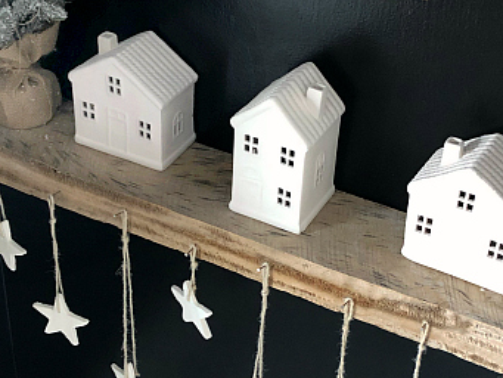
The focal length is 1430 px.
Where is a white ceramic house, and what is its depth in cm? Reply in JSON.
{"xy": [286, 149], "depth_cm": 127.2}
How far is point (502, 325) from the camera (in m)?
1.211
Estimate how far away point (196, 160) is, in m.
1.406
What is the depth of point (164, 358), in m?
1.639
